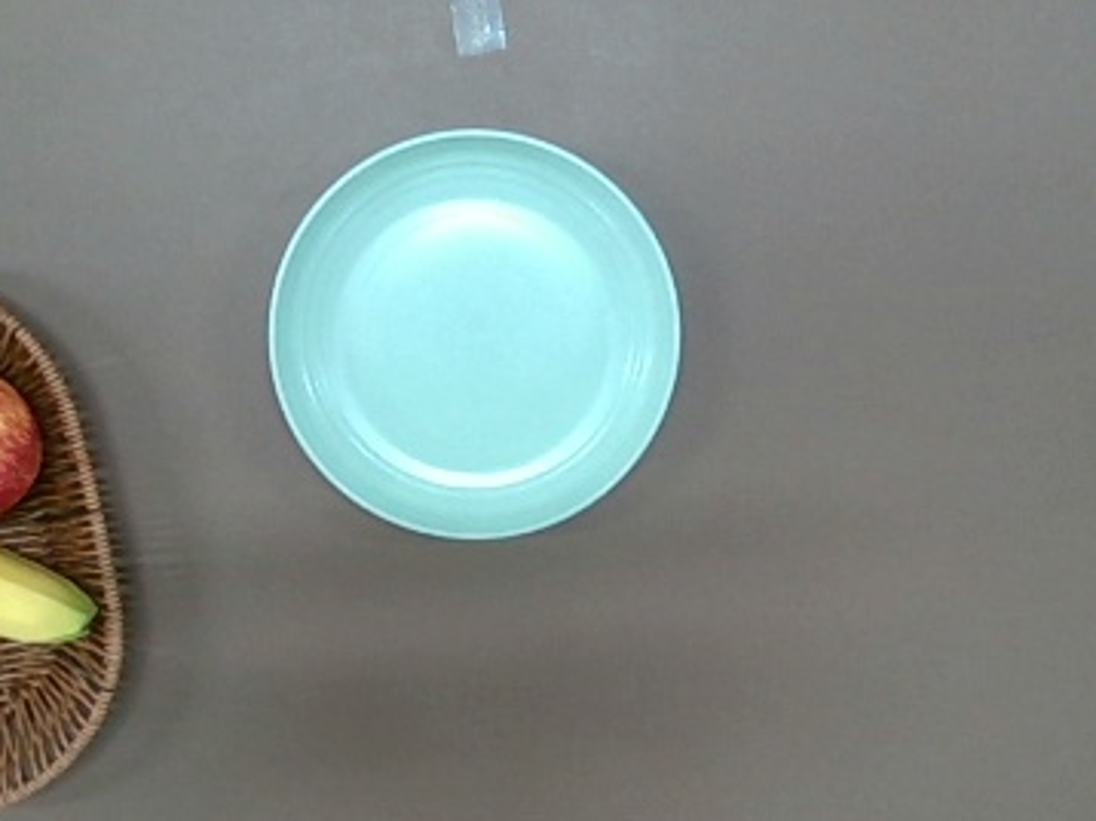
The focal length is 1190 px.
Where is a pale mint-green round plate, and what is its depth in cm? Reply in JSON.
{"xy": [472, 301], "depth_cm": 58.9}
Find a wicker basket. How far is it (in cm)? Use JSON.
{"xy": [16, 715], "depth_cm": 59.9}
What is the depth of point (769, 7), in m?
0.58
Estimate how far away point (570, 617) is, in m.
0.62
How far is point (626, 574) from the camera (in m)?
0.62
